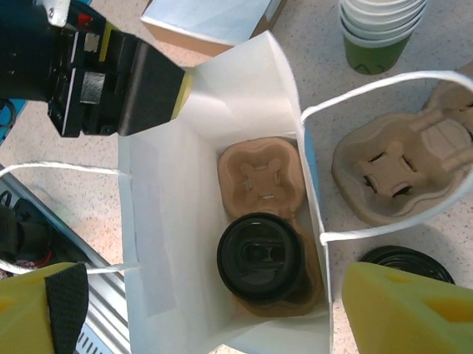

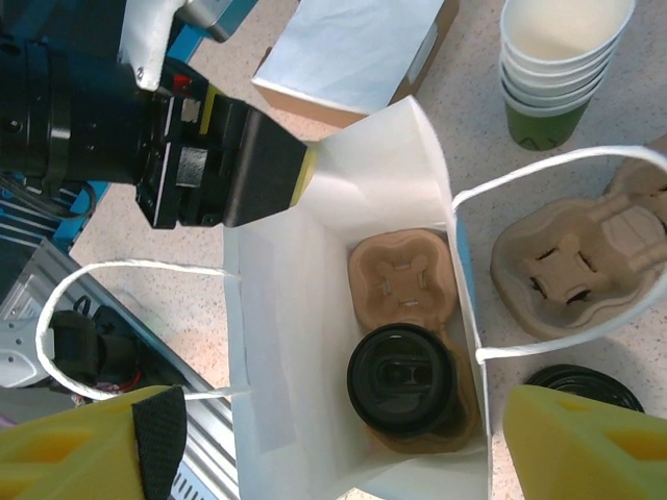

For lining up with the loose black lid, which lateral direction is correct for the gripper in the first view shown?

Right.

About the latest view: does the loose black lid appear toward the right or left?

Right.

